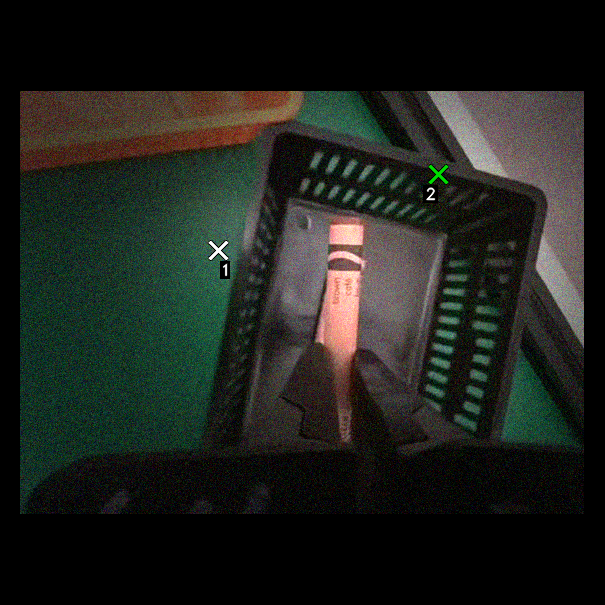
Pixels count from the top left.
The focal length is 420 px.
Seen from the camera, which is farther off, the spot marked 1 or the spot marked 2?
the spot marked 1
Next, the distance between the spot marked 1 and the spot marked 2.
0.103 m
